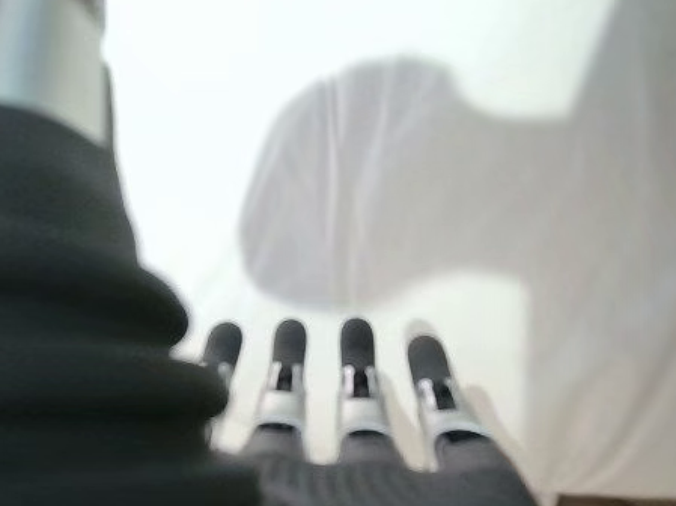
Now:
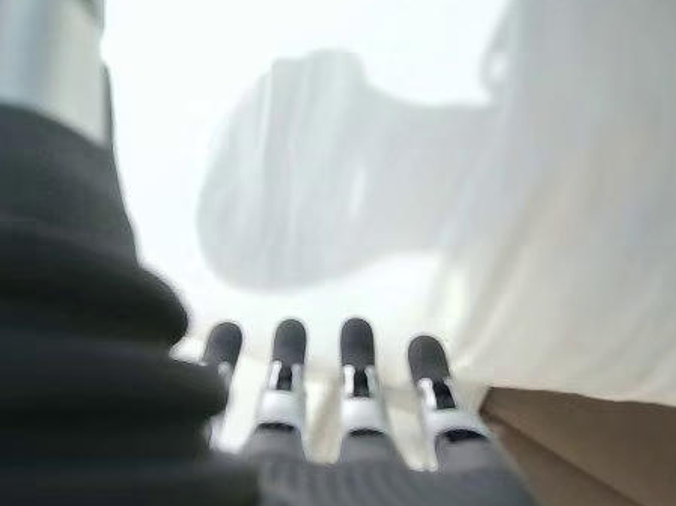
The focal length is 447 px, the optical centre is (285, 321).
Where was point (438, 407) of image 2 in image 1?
on the gripper
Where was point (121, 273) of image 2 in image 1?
on the gripper
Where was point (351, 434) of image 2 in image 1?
on the gripper
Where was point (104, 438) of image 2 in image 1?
on the gripper
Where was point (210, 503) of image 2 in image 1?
on the gripper
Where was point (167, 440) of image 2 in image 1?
on the gripper
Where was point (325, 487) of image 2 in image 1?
on the gripper
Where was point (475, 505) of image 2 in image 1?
on the gripper
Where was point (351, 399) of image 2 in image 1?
on the gripper
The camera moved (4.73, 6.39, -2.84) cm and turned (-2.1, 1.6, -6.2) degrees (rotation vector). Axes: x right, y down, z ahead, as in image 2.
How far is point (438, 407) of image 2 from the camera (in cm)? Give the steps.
Match in image 1: it moves with the camera, so can't triangulate
Depth by eye ≈ 13.0 cm
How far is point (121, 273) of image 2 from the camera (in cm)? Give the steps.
Match in image 1: it moves with the camera, so can't triangulate
Depth by eye ≈ 6.1 cm
